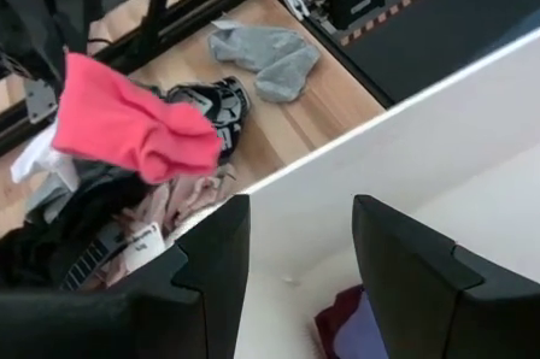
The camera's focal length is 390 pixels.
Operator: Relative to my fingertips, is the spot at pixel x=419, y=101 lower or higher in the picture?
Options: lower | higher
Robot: higher
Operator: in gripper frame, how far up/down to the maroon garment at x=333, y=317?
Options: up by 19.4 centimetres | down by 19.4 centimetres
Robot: down by 19.4 centimetres
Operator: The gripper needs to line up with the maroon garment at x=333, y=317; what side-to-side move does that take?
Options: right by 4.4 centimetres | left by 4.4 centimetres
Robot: right by 4.4 centimetres
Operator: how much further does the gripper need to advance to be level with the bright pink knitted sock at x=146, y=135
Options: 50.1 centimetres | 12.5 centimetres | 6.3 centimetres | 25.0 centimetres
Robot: 12.5 centimetres
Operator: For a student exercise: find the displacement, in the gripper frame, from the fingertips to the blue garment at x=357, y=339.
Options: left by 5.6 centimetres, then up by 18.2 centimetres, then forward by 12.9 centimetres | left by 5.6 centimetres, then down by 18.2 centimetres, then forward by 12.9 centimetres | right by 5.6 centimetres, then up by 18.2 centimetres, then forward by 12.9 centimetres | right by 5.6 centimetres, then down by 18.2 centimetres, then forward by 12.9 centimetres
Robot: right by 5.6 centimetres, then down by 18.2 centimetres, then forward by 12.9 centimetres
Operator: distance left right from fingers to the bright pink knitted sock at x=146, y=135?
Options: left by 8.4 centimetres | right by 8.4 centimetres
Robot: left by 8.4 centimetres
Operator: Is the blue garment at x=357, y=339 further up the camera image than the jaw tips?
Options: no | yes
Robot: no
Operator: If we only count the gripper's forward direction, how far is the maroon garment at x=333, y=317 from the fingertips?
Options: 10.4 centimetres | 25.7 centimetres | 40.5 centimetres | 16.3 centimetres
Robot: 16.3 centimetres
